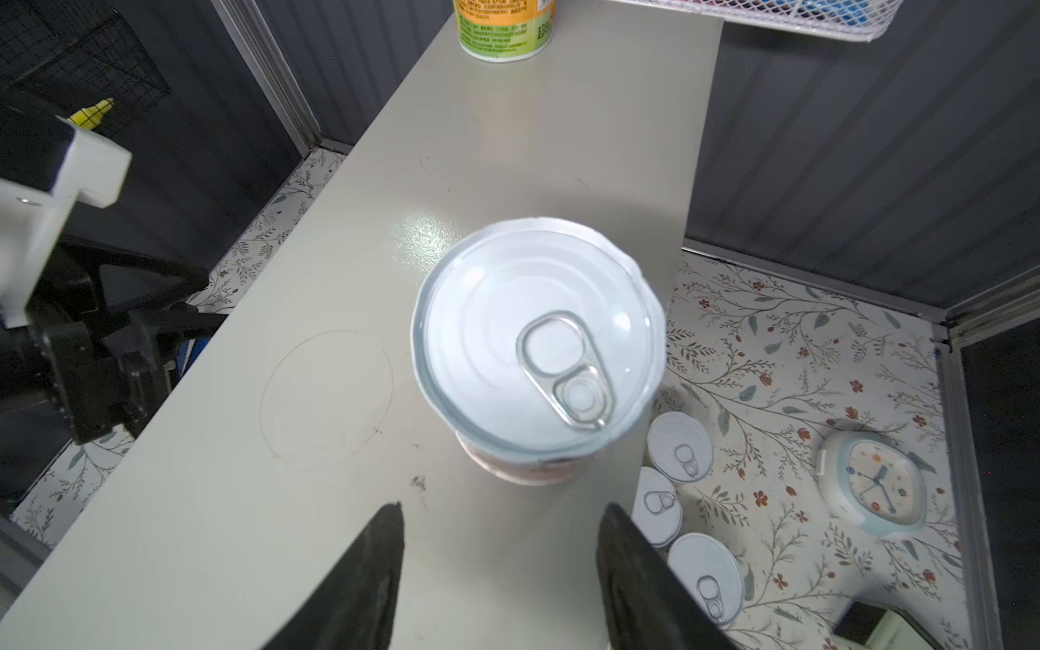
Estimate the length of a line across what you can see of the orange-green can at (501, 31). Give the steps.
Real size ≈ 6.9 cm
Opposite edges: (457, 31), (552, 31)
Size in the image = 552 − 457 = 95 px
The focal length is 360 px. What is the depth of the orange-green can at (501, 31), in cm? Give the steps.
Depth = focal length × real size ÷ size in the image = 360 × 6.9 ÷ 95 = 26.1 cm
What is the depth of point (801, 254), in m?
0.58
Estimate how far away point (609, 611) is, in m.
0.09
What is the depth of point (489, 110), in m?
0.25
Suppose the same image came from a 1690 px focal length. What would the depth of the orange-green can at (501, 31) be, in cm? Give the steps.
Depth = focal length × real size ÷ size in the image = 1690 × 6.9 ÷ 95 = 122.7 cm
